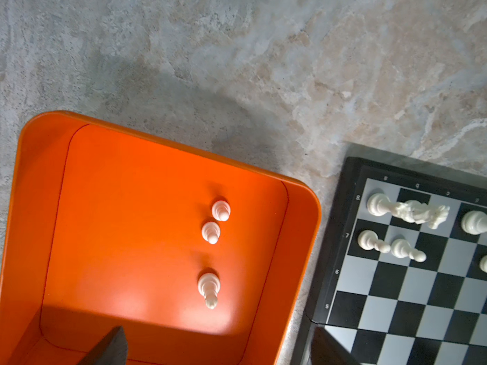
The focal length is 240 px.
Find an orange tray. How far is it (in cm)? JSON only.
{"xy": [114, 194], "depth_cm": 19.2}
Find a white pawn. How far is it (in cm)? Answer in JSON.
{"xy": [371, 242], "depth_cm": 19.7}
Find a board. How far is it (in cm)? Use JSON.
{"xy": [450, 330], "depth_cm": 23.3}
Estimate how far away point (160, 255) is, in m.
0.204
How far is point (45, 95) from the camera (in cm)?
17.8
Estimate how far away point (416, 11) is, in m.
0.198
